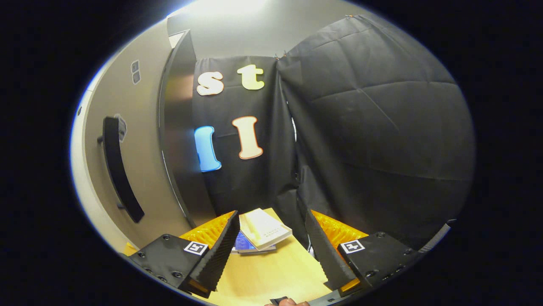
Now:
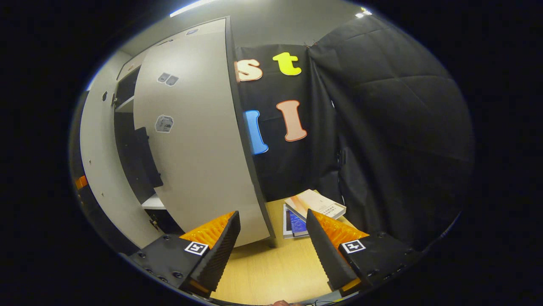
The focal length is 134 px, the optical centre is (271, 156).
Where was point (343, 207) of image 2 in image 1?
[289, 229]
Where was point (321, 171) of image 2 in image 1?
[277, 190]
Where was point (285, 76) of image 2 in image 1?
[246, 91]
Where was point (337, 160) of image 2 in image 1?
[295, 178]
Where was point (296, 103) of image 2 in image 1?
[253, 119]
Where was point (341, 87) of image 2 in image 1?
[301, 102]
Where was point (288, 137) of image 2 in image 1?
[242, 155]
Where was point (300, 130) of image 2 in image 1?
[255, 148]
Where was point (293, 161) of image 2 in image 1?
[247, 178]
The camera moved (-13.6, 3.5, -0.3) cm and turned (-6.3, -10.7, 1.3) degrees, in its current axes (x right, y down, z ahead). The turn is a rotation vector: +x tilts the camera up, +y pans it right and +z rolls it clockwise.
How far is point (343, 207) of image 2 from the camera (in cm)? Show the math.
In image 1: (289, 229)
Lens distortion: too large to triangulate
Depth by eye ≈ 46.5 cm
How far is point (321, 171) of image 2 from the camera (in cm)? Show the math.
In image 1: (277, 190)
Lens distortion: too large to triangulate
Depth by eye ≈ 94.7 cm
